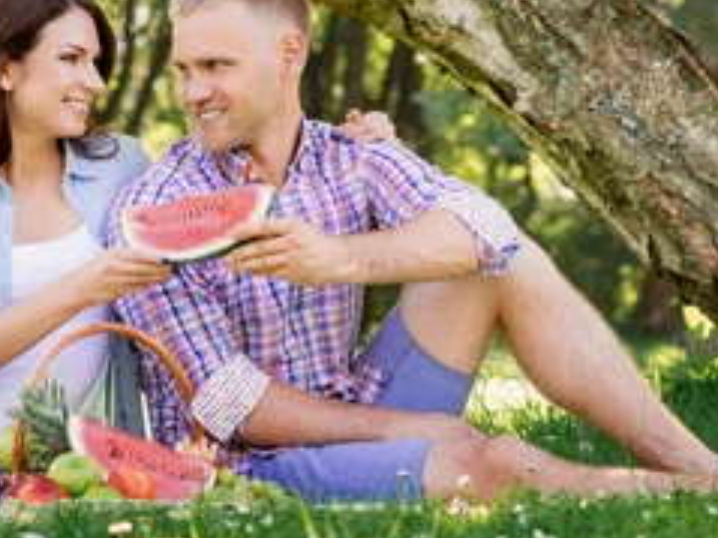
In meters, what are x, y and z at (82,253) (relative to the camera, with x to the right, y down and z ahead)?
(-0.75, -0.04, 5.94)

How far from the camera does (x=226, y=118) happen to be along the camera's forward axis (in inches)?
230

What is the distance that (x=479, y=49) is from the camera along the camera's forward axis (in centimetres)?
707

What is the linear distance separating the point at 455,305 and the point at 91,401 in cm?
99

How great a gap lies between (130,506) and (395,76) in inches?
864

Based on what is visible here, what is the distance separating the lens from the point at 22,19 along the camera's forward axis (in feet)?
19.4

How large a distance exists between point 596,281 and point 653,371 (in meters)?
21.4

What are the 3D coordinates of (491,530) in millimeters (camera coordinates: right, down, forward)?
(252, 501, 4268)

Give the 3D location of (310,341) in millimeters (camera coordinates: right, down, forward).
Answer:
(-131, 195, 5953)

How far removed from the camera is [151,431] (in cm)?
605

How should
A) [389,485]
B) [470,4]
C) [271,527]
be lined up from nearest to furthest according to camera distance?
1. [271,527]
2. [389,485]
3. [470,4]

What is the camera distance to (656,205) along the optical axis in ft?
23.6

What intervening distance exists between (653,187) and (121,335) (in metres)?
2.15

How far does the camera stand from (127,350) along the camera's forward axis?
601 centimetres

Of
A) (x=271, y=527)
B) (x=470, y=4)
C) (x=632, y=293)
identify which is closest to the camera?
(x=271, y=527)

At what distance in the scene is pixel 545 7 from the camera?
278 inches

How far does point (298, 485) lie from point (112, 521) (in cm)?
100

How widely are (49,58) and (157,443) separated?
1.11m

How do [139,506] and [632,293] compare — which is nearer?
[139,506]

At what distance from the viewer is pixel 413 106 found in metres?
27.4

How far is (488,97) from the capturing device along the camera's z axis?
7.29 m

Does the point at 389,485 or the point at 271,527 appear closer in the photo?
the point at 271,527
